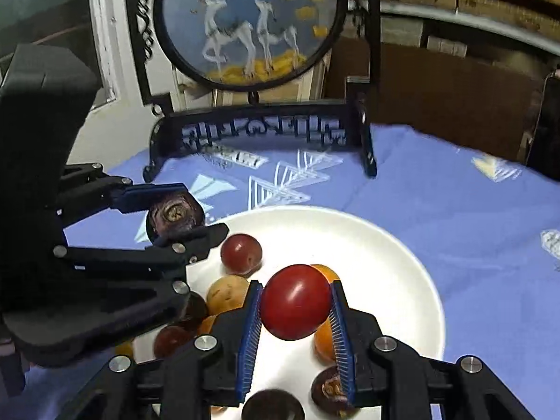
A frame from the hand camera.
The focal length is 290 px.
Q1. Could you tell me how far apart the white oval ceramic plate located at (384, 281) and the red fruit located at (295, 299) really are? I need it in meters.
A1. 0.176 m

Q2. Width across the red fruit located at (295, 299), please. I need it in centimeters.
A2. 3.1 cm

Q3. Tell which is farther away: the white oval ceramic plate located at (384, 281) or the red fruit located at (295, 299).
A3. The white oval ceramic plate

